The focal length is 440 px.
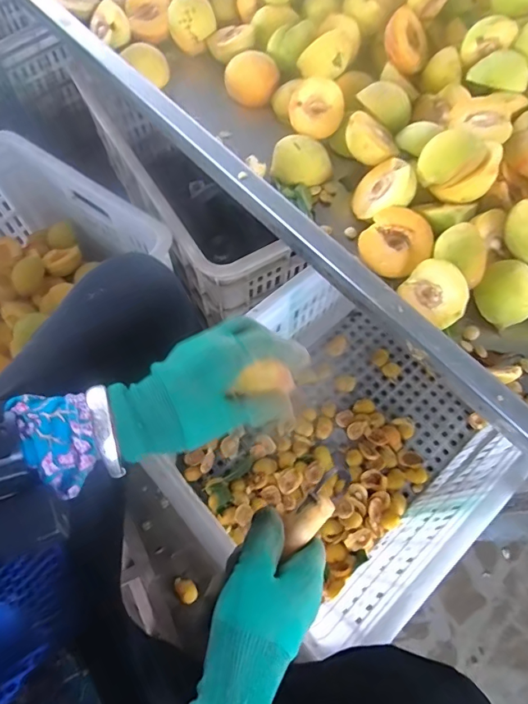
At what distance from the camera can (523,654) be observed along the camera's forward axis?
0.654 m

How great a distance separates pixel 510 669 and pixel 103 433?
72.0 centimetres

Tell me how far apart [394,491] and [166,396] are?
54.9cm

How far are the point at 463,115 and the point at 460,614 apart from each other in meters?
0.685

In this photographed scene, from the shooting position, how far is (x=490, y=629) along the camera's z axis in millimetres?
667

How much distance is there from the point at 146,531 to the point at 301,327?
406mm

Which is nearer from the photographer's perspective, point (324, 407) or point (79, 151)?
point (324, 407)

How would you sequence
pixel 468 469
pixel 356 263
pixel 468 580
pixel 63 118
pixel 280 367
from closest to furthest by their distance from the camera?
pixel 280 367
pixel 356 263
pixel 468 469
pixel 468 580
pixel 63 118

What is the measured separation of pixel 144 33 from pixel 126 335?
430 millimetres

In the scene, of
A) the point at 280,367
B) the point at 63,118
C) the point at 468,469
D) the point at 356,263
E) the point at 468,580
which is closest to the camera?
the point at 280,367

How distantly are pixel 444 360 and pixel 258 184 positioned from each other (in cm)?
23.1

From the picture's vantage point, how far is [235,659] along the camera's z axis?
10.17 inches

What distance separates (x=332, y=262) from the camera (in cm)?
38.5

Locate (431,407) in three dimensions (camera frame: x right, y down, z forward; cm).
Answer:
(30.2, 10.1, 79.4)

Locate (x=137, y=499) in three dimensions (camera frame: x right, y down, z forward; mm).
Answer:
(-205, 240, 715)

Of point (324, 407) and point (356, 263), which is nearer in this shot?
point (356, 263)

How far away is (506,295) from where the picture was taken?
0.390 metres

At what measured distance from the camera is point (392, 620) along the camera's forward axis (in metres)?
0.426

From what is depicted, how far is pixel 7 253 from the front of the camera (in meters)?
0.773

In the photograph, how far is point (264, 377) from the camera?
12.56 inches

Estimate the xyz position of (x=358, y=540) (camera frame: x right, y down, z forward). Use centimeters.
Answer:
(14.5, 28.8, 67.3)

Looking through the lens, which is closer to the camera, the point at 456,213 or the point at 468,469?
the point at 456,213

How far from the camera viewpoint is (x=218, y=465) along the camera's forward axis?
0.734 metres
